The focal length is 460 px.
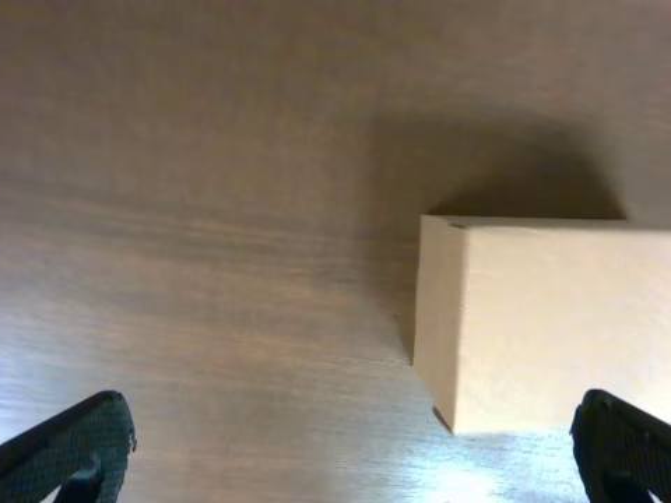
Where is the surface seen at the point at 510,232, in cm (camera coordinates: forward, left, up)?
(27.4, -10.8, 1.2)

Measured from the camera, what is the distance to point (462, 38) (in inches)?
13.87

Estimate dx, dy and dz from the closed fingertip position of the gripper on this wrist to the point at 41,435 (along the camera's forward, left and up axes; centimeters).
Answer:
(-2.1, 5.1, 0.5)

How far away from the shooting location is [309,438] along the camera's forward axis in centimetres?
39.2

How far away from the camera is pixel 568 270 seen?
0.918 feet

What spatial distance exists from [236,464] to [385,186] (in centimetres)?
26.6

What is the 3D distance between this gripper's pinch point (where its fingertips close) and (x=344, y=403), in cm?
31.0

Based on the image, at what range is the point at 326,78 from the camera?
1.141 ft

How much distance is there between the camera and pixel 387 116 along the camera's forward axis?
357 mm

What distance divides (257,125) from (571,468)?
1.395ft

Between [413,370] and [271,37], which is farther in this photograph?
[413,370]

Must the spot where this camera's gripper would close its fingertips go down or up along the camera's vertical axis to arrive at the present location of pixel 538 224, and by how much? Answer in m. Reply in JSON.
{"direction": "up", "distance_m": 0.053}

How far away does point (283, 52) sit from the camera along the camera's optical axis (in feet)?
1.123

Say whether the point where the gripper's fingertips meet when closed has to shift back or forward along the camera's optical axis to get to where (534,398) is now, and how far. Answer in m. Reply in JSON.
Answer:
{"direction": "forward", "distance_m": 0.196}

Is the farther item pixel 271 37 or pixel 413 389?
pixel 413 389

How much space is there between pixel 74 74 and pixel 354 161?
211 millimetres

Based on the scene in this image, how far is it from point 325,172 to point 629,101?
0.269 m

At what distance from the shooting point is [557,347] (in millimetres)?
287

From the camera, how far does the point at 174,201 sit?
352 mm

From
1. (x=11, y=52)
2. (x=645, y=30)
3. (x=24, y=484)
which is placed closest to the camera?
(x=24, y=484)

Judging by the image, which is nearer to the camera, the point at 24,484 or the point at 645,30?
the point at 24,484

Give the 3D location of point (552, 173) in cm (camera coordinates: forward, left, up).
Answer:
(37.6, -18.5, 6.6)

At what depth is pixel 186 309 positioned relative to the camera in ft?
1.199

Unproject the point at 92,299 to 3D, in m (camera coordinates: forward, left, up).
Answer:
(0.357, 0.186, -0.037)

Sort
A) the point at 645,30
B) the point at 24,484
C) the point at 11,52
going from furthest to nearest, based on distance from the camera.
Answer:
the point at 645,30
the point at 11,52
the point at 24,484

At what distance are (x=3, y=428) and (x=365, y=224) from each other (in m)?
0.327

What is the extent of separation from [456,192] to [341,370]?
7.02 inches
